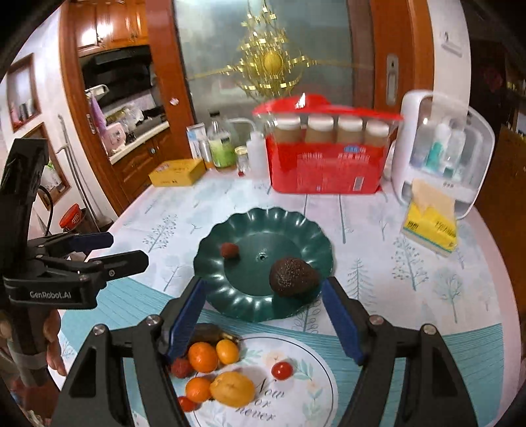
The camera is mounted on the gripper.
What's the distance from my viewpoint to the yellow fruit near <227, 350>? Answer in a sentence.
The z-distance from the camera to the yellow fruit near <227, 350> is 225 millimetres.
What's the distance from my viewpoint to the yellow box near <172, 172>? Answer in a sentence.
The z-distance from the camera to the yellow box near <172, 172> is 579 millimetres.
What's the distance from my viewpoint to the dark green scalloped plate near <267, 236>? Answer in a sentence.
The z-distance from the camera to the dark green scalloped plate near <267, 236> is 395 millimetres.
